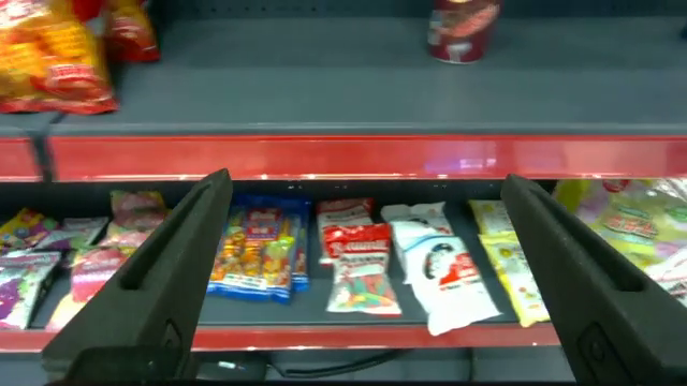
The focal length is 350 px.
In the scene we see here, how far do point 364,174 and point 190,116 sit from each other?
0.530 feet

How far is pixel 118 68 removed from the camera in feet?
1.287

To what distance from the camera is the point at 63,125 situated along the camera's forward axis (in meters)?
0.305

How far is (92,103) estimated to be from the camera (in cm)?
32.0

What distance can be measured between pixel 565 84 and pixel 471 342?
1.361ft

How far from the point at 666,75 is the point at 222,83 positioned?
0.465 meters

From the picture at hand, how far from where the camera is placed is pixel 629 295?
7.7 centimetres

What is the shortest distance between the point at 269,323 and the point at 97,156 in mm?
374

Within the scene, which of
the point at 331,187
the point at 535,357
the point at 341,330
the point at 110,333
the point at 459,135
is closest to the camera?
the point at 110,333

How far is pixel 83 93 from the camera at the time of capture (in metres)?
0.315

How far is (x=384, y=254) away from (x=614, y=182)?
1.324 ft

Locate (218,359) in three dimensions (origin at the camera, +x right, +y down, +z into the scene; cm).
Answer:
(-30.6, 38.5, 86.6)

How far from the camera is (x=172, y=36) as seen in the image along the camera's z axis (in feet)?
1.495

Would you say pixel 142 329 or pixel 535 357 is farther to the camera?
pixel 535 357

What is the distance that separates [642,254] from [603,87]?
15.41 inches

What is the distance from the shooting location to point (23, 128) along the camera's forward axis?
0.305m

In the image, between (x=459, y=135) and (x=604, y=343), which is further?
(x=459, y=135)

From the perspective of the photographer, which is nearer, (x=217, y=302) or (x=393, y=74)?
(x=393, y=74)

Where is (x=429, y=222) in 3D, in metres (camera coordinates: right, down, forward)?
(0.168, 0.041, 0.698)

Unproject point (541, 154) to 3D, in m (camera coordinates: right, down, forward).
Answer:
(0.169, -0.040, 0.303)

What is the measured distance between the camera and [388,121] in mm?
301

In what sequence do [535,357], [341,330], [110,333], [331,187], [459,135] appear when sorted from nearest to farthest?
[110,333]
[459,135]
[341,330]
[331,187]
[535,357]

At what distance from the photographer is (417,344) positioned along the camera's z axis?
1.882 ft
